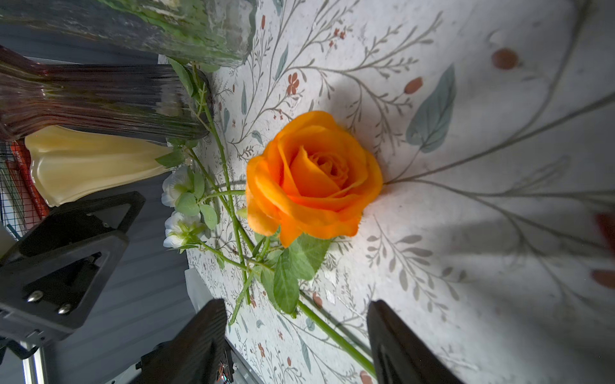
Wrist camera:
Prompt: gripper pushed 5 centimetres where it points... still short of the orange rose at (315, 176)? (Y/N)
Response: N

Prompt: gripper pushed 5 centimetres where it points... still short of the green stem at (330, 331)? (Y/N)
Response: N

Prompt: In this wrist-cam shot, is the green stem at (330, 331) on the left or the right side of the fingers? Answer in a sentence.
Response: Aligning the TCP with the green stem at (330, 331) requires a shift to the right.

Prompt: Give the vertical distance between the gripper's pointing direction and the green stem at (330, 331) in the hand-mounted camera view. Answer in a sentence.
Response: To line the gripper up with the green stem at (330, 331) in its own frame, it must move 8 centimetres down.

